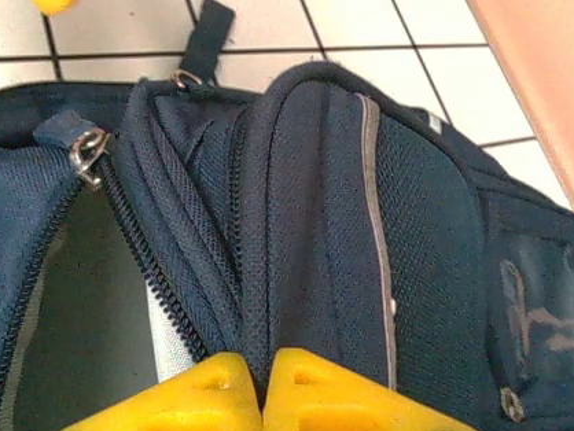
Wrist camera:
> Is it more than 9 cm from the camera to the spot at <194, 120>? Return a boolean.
true
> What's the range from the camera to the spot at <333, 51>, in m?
About 0.421 m.
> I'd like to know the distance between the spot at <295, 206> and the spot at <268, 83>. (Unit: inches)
I'd say 10.8 in.
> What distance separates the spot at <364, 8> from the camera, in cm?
45.8 cm or so.
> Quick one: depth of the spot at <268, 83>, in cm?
Roughly 37.9 cm.
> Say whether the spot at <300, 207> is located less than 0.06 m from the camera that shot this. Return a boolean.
false
